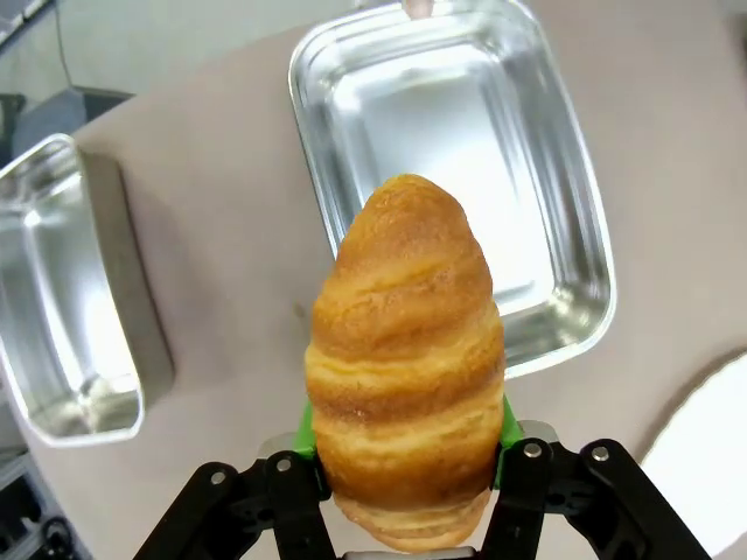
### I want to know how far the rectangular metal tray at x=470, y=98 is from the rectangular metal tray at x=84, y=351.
321 mm

